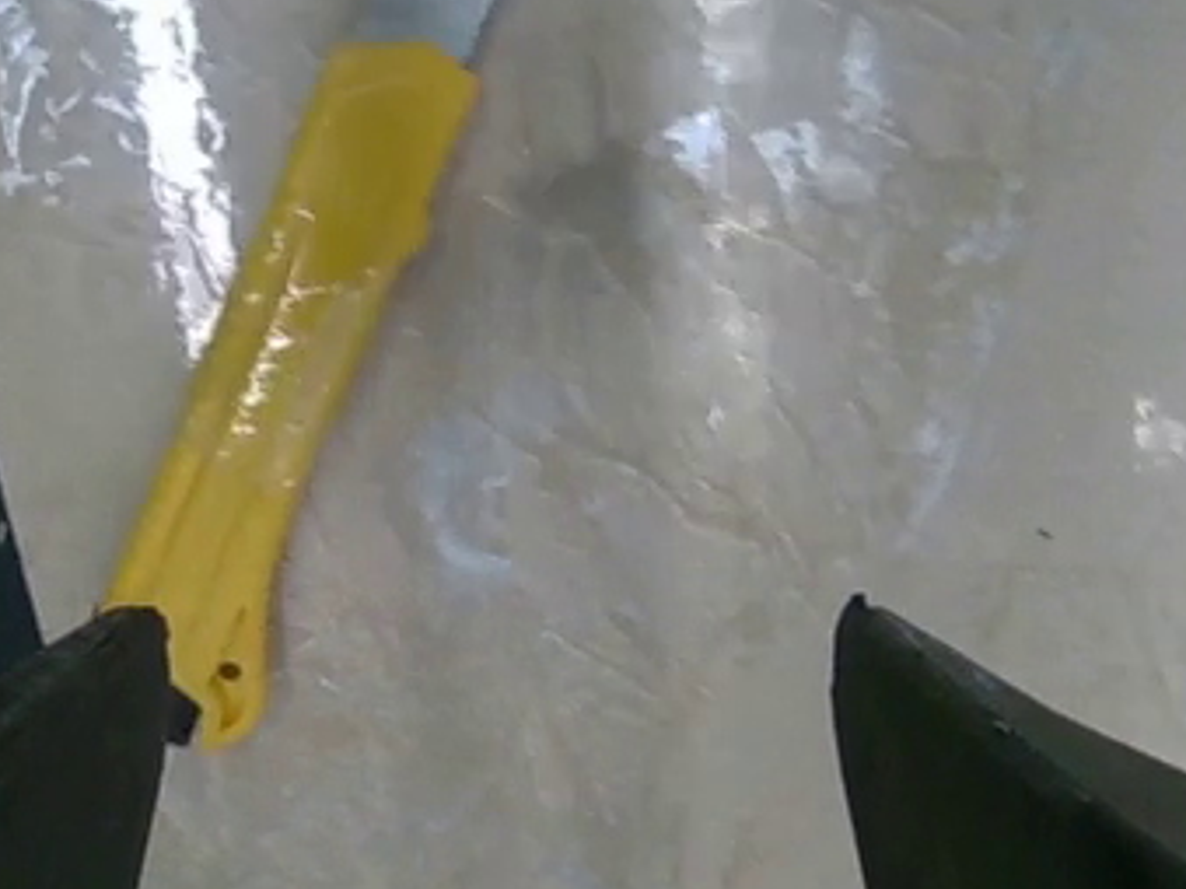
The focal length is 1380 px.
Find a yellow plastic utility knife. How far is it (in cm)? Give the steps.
Pixel: (292, 362)
Opposite edges: (242, 259), (384, 309)
Span in pixels = sqrt((384 - 242)^2 + (309 - 259)^2) = 151 px
Physical span: about 2.4 cm
Distance = focal length * physical span / span in pixels = 1380 * 2.4 / 151 = 21.9 cm
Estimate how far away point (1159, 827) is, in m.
0.09
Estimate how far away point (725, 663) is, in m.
0.26
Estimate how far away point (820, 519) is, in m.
0.25
